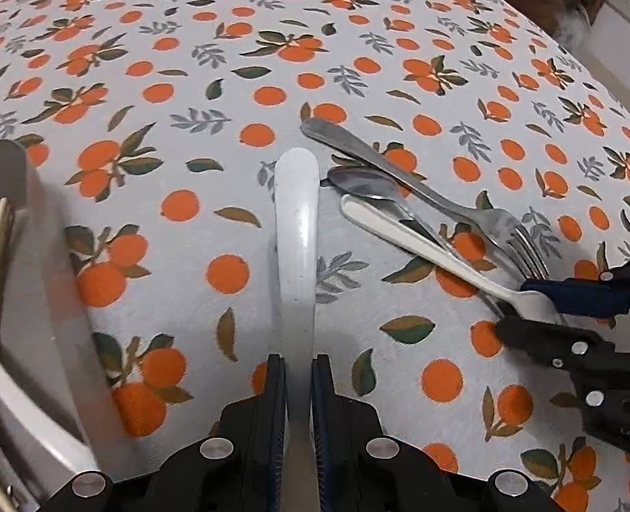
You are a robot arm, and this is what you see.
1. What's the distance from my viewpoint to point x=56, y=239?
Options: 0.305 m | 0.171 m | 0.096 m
0.171 m
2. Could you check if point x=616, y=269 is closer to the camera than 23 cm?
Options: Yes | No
Yes
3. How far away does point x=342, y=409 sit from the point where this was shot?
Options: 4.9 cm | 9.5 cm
9.5 cm
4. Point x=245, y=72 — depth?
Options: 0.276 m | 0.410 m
0.276 m
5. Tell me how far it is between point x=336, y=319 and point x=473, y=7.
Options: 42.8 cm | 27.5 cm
42.8 cm
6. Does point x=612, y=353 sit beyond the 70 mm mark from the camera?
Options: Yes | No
Yes
